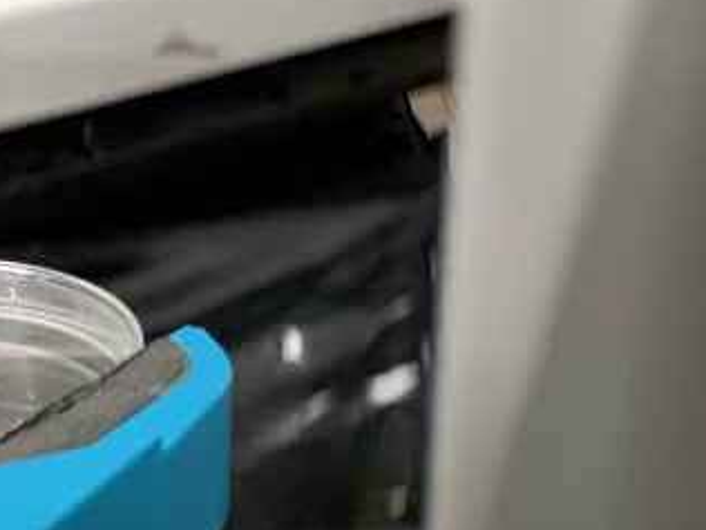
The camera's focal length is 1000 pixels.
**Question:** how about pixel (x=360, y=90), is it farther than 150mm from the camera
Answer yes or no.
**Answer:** yes

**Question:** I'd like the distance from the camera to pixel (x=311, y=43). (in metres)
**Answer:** around 0.295m

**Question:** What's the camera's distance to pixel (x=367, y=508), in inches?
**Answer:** around 9.8in

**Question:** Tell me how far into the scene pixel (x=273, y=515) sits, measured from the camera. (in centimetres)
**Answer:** around 24.8cm

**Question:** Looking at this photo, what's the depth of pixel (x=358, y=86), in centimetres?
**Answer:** around 32.4cm

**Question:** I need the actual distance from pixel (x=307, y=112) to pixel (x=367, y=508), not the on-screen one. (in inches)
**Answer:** around 5.1in

